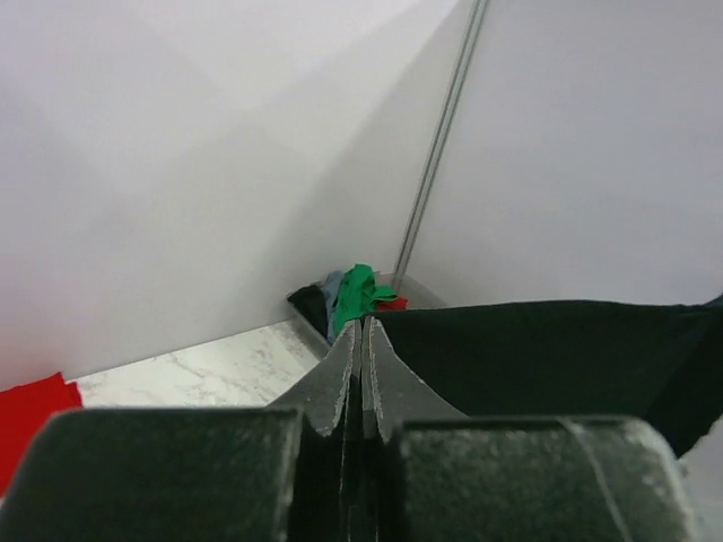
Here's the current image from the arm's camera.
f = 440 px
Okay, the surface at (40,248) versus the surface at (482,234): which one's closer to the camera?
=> The surface at (40,248).
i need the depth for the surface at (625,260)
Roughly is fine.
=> Approximately 90 cm.
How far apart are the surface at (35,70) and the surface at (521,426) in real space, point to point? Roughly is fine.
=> Approximately 75 cm.
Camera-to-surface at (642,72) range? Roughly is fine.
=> Approximately 82 cm.
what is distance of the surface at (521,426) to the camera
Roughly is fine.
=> Approximately 3 cm.
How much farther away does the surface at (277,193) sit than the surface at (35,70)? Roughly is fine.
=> Approximately 36 cm.
